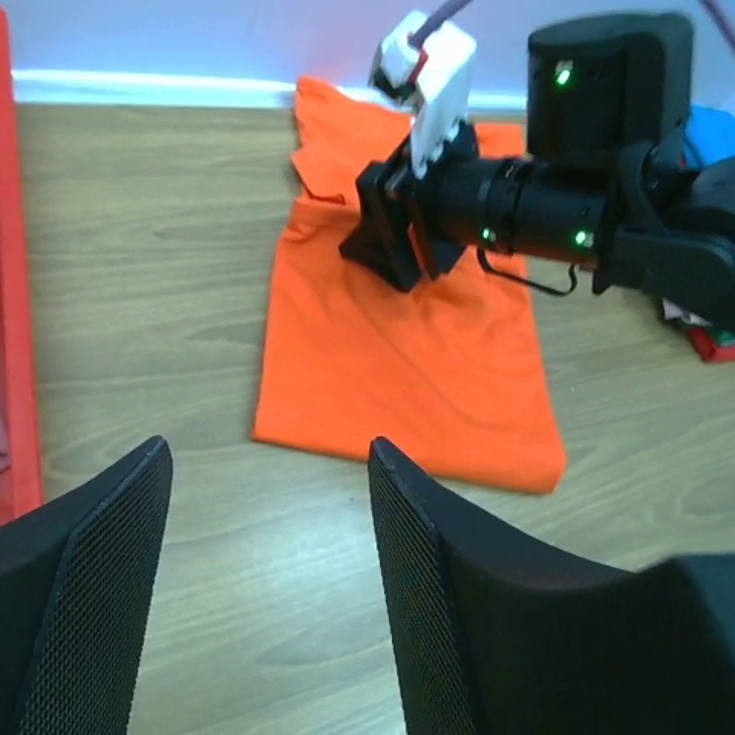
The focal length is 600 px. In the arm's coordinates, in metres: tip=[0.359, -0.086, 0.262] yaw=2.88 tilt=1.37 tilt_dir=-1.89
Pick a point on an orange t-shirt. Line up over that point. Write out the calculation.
Orange t-shirt: at (432, 368)
Spot straight below the gripper: (169, 592)
Offset right in the image ≈ 0.184 m
Offset up in the image ≈ 0.169 m
Image right, in the arm's axes = (cos(yaw), sin(yaw)) = (cos(2.88), sin(2.88)) = (-0.966, 0.259)
Image up, in the arm's axes = (-sin(yaw), cos(yaw)) = (-0.259, -0.966)
Move = offset right · image right + offset up · image up = 0.184 · (-0.966, 0.259) + 0.169 · (-0.259, -0.966) = (-0.222, -0.116) m
Target = tip + move = (0.359, -0.086) + (-0.222, -0.116) = (0.137, -0.202) m
Distance to move = √((-0.222)² + (-0.116)²) = 0.250 m
Lined up already (within 0.02 m)? 0.250 ≥ 0.02, so no
